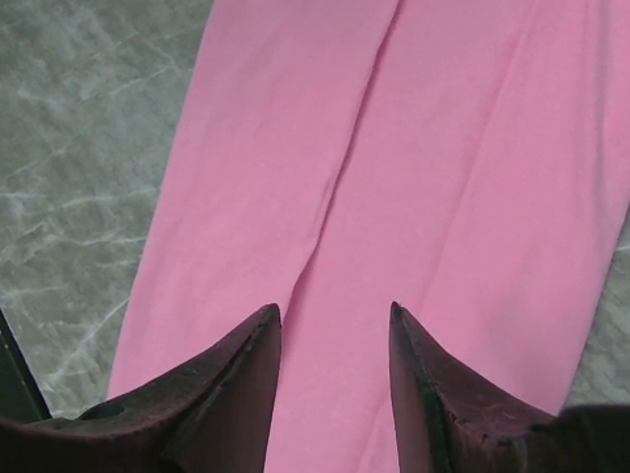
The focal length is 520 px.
How much distance lies between the spot at pixel column 247, row 286 and the spot at pixel column 70, row 305, point to point?
(A) 7 in
(B) 11 in
(C) 15 in
(D) 5 in
=> (D)
What distance separates the spot at pixel column 549, row 316 from the spot at pixel column 575, row 160?
(A) 6 in
(B) 2 in
(C) 1 in
(D) 3 in
=> (D)
Report the depth value at the spot at pixel column 70, row 305.
(A) 8 in
(B) 14 in
(C) 48 in
(D) 26 in
=> (B)
How far from the camera would you say the spot at pixel column 247, row 286 is?
(A) 13 in
(B) 18 in
=> (A)
Give me the direct distance from the spot at pixel column 579, row 132 to the spot at pixel column 368, row 345.
(A) 19 in
(B) 9 in
(C) 13 in
(D) 6 in
=> (D)
Looking at this photo, what's the depth of the spot at pixel column 549, row 316?
(A) 10 in
(B) 3 in
(C) 1 in
(D) 5 in
=> (A)
